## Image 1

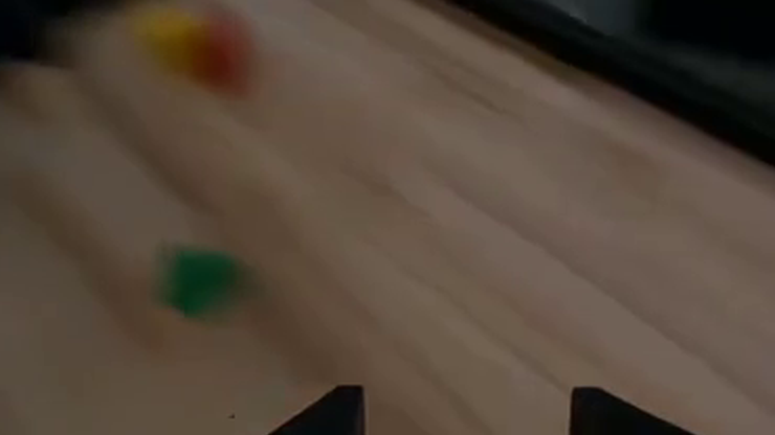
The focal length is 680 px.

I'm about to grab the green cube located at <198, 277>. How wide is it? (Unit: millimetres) 43 mm
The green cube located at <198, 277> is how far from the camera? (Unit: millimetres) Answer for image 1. 365 mm
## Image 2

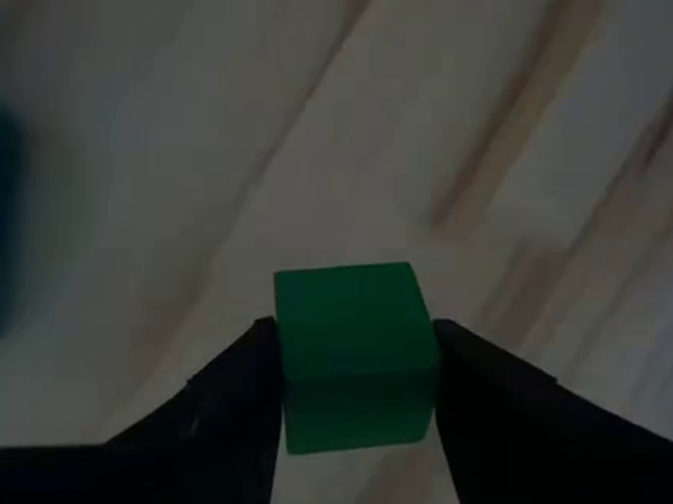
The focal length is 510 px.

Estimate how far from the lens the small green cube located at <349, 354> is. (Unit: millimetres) 94 mm
